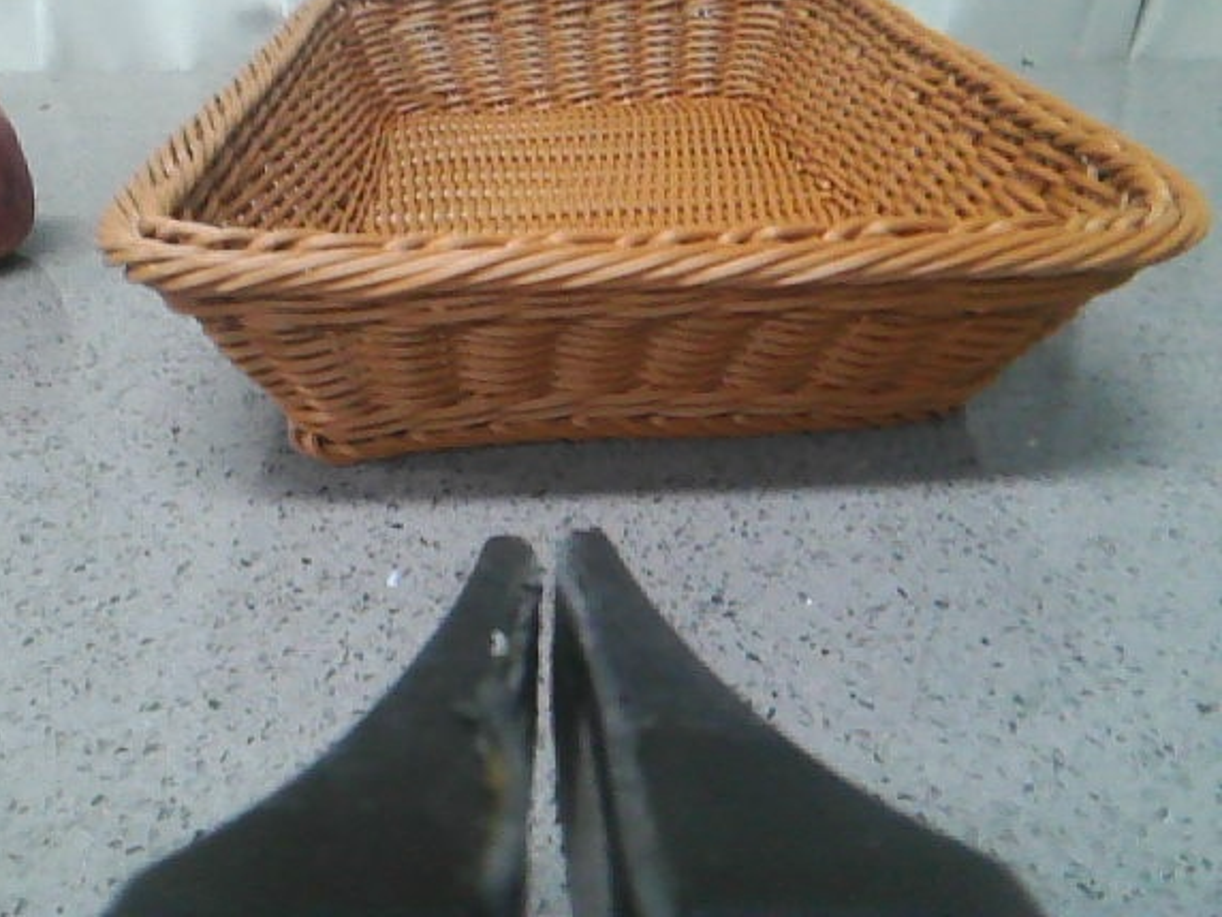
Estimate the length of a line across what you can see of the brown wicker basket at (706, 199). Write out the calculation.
True size ≈ 23.5 cm
Edge pixels: (101, 240), (1169, 168)
Size in pixels = √((1169 − 101)² + (240 − 168)²) = 1070 px
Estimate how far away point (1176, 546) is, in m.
0.229
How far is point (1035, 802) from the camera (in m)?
0.173
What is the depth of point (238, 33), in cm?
63.2
